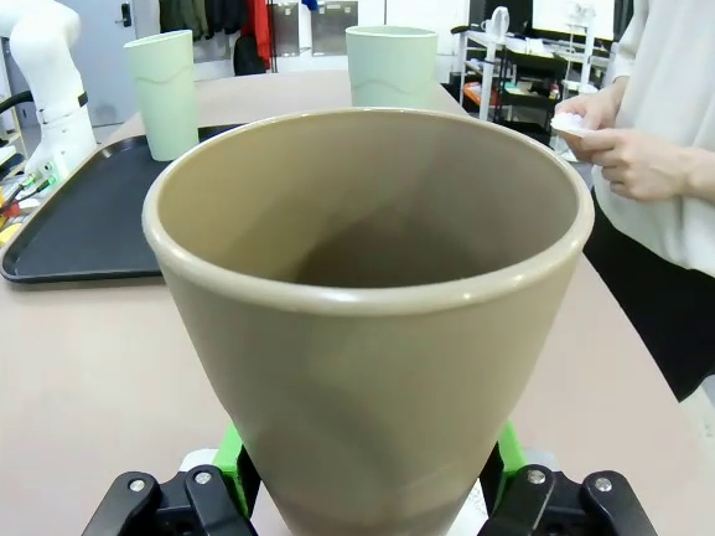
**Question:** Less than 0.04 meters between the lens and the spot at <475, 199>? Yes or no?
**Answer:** no

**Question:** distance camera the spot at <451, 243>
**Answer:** 0.117 meters

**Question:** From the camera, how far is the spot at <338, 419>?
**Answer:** 0.067 meters

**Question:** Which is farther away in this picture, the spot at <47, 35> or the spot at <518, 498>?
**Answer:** the spot at <47, 35>

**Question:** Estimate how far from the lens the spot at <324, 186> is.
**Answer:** 0.117 meters

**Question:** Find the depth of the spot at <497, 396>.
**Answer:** 0.072 meters

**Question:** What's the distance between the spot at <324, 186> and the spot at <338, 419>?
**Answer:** 0.068 meters

